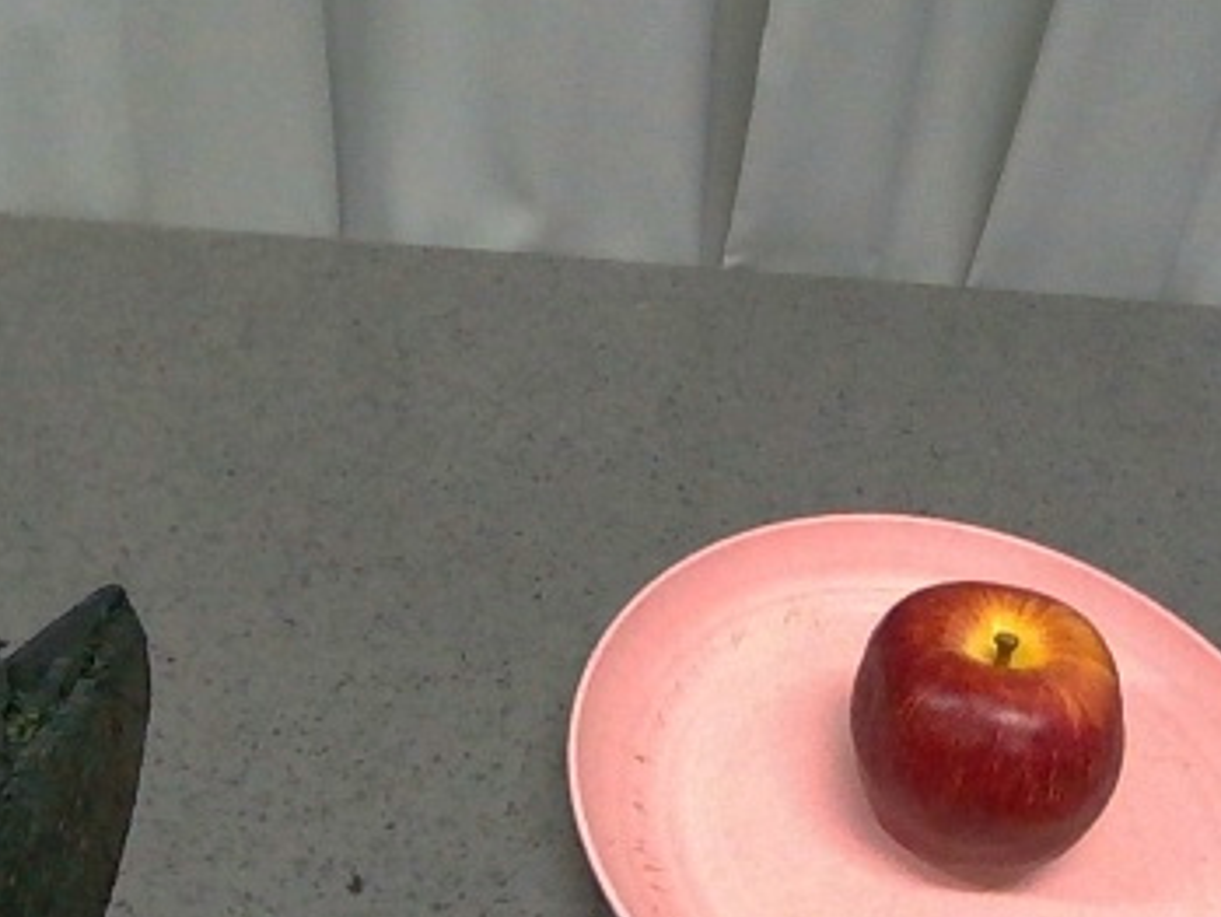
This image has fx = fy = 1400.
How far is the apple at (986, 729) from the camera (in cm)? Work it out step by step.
True span ~ 8.4 cm
Edges: (986, 582), (986, 880)
Span in the image = 880 - 582 = 298 px
Distance from the camera = focal length * true span / span in the image = 1400 * 8.4 / 298 = 39.5 cm
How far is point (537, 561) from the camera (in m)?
0.53
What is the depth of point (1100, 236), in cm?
70.9
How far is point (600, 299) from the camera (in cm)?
70.6
